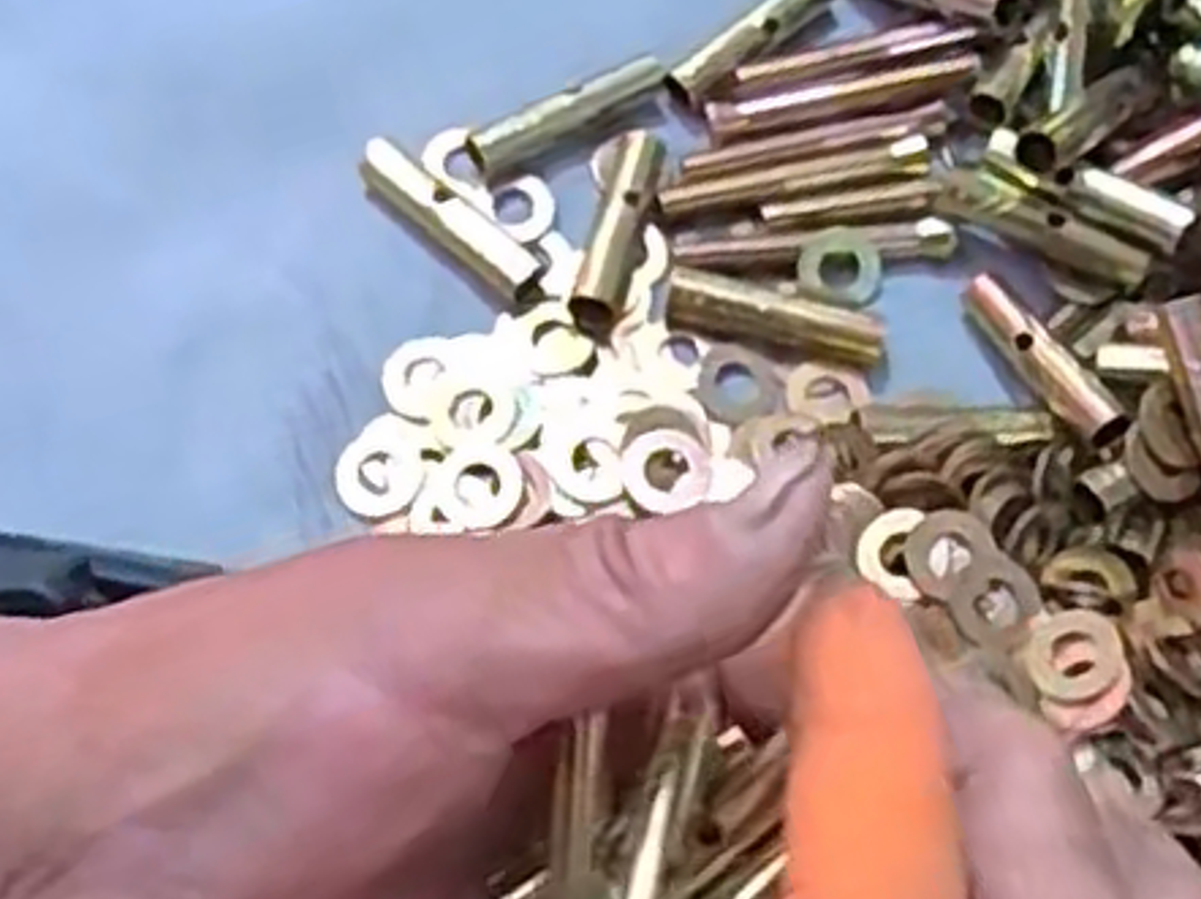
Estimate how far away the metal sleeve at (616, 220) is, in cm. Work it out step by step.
Edges: (647, 130), (590, 330)
Actual size ≈ 4.1 cm
Size in the image = √((647 − 590)² + (330 − 130)²) = 208 px
Focal length ≈ 1660 px
Distance from the camera = focal length × actual size / size in the image = 1660 × 4.1 / 208 = 32.7 cm
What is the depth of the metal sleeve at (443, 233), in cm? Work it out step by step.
Edges: (362, 155), (540, 298)
Actual size ≈ 4.5 cm
Size in the image = √((540 − 362)² + (298 − 155)²) = 228 px
Distance from the camera = focal length × actual size / size in the image = 1660 × 4.5 / 228 = 32.8 cm
